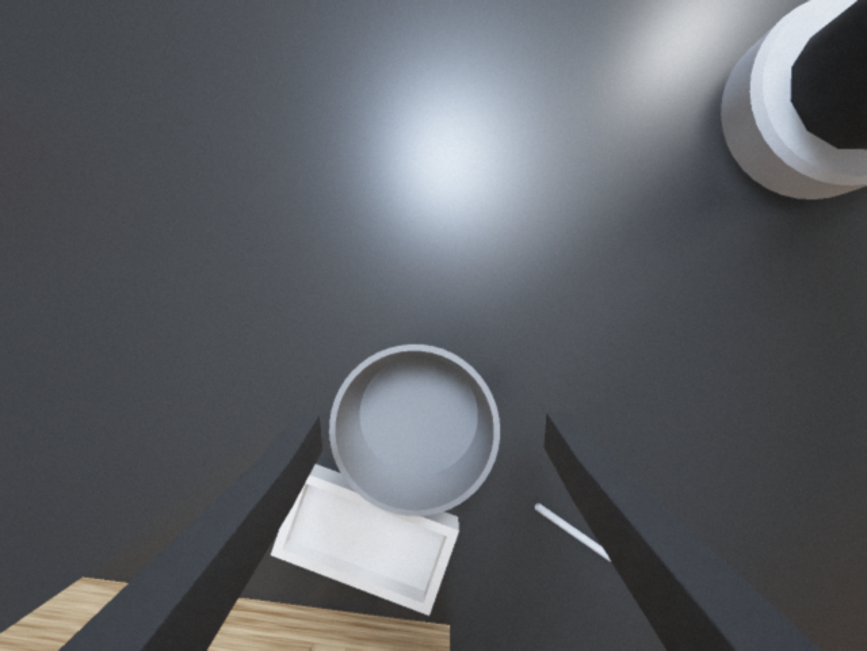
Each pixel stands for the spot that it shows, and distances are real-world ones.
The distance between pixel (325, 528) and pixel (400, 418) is 6.8 cm.
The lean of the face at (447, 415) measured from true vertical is 90°.
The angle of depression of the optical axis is 88°.
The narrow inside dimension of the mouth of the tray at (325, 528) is 3.5 cm.
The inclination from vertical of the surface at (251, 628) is 0°.
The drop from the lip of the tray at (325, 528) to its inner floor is 0.8 cm.
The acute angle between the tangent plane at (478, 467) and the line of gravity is 7°.
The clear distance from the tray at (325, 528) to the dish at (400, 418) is 0.7 cm.
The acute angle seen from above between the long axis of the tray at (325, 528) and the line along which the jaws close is 20°.
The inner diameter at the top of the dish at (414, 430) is 7.0 cm.
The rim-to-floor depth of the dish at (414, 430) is 2.6 cm.
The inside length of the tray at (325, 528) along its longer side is 7.4 cm.
